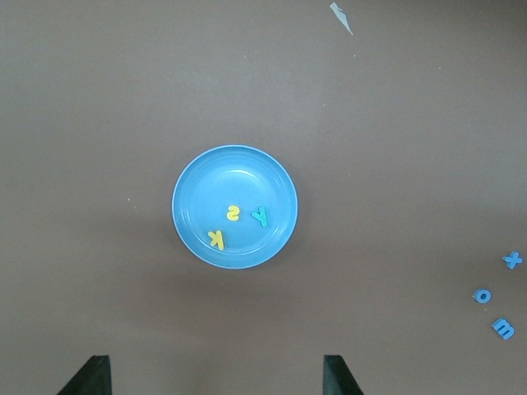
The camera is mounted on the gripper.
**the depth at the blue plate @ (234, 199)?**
Its depth is about 58.4 centimeters.

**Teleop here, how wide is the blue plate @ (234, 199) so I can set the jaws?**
Approximately 19.6 centimeters.

